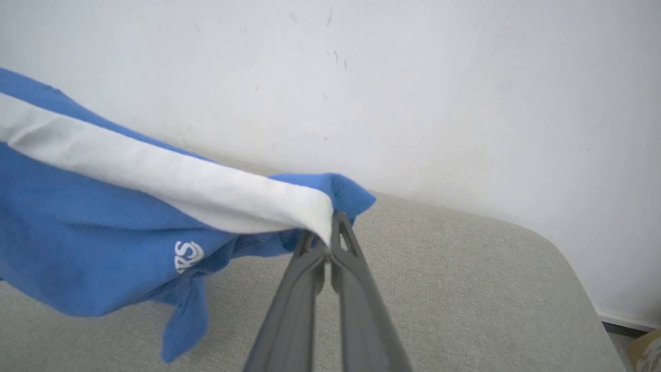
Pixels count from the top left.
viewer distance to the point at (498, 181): 49.3 cm
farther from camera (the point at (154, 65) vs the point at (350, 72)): the point at (154, 65)
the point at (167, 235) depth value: 12.4 cm
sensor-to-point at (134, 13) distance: 48.5 cm
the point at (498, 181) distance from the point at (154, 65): 77.5 cm
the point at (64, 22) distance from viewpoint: 53.9 cm
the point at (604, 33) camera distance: 32.0 cm
